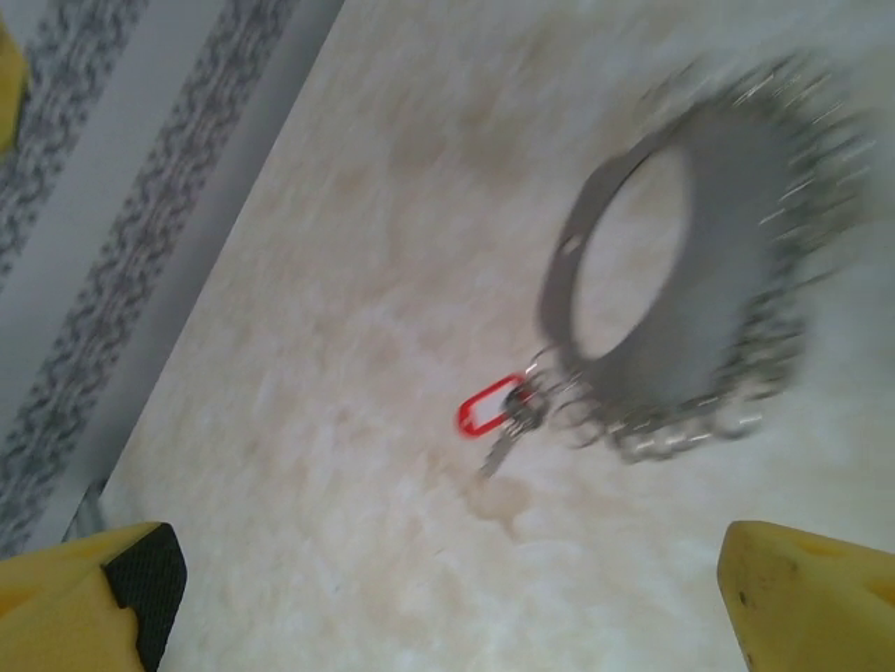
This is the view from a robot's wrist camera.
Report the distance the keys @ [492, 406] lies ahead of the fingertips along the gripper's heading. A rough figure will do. Still 7 inches.
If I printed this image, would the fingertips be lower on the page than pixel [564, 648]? No.
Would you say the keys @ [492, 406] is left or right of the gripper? For the keys @ [492, 406], it's right.
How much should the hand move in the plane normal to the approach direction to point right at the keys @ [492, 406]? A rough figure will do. The gripper should go 1 inch to the right and 4 inches down.
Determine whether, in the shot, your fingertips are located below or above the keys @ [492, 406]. The fingertips appear below the keys @ [492, 406] in the shot.
